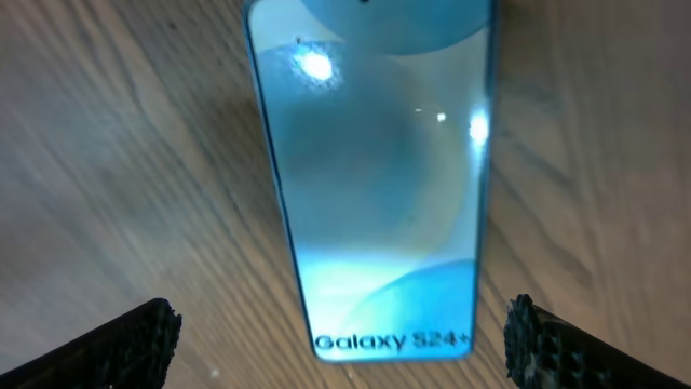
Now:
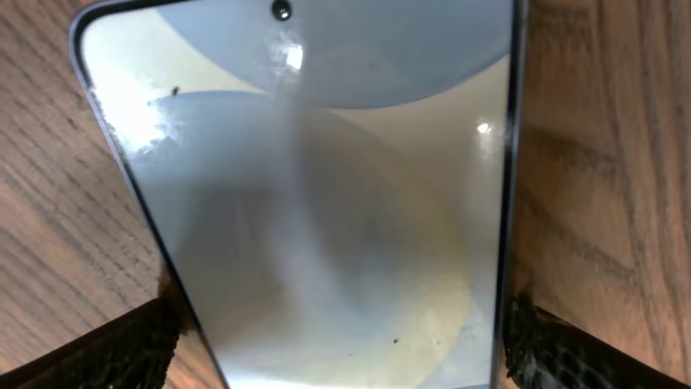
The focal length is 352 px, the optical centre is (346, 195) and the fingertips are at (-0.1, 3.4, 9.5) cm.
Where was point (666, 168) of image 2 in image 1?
[586, 105]
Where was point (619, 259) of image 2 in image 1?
[560, 171]
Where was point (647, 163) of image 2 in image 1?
[574, 101]
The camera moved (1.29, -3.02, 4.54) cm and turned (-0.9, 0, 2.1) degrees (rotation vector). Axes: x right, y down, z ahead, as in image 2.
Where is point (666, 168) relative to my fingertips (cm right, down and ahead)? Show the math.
Same point in image 1: (586, 105)
Lens distortion: small
Without the rotation = (586, 105) rotated by (0.9, 0, -2.1) degrees = (583, 90)
Disparity in x = 583 − 666 = -83 px
Pixels from centre = 583 − 346 = 237 px
Depth = (focal length × move right − pixels from centre × move ahead) ÷ disparity = (352 × 1.29 − 237 × 4.54) ÷ (-83) = (454.08 − 1075.98) ÷ (-83) = -621.9 ÷ (-83) = 7.5 cm
Right of the camera = (x − centre x) × depth ÷ focal length = (666 − 346) × 7.5 ÷ 352 = 6.8 cm
Down from the camera = (y − centre y) × depth ÷ focal length = (168 − 195) × 7.5 ÷ 352 = -0.6 cm
Offset = (right, down, depth) − fingertips = (6.8, -0.6, 7.5) − (-0.1, 3.4, 9.5) = (6.9, -4.0, -2.0) cm
Between the fingers? no
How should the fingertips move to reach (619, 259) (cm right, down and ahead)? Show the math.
Same point in image 1: (560, 171)
Lens distortion: small
Without the rotation = (560, 171) rotated by (0.9, 0, -2.1) degrees = (559, 158)
Disparity in y = 158 − 259 = -101 px
Pixels from centre = 158 − 195 = -37 px
Depth = (focal length × move down − pixels from centre × move ahead) ÷ disparity = (352 × (-3.02) − (-37) × 4.54) ÷ (-101) = (-1063.04 − (-167.98)) ÷ (-101) = -895.06 ÷ (-101) = 8.9 cm
Right of the camera = (x − centre x) × depth ÷ focal length = (619 − 346) × 8.9 ÷ 352 = 6.9 cm
Down from the camera = (y − centre y) × depth ÷ focal length = (259 − 195) × 8.9 ÷ 352 = 1.6 cm
Offset = (right, down, depth) − fingertips = (6.9, 1.6, 8.9) − (-0.1, 3.4, 9.5) = (7.0, -1.8, -0.6) cm
Between the fingers? no
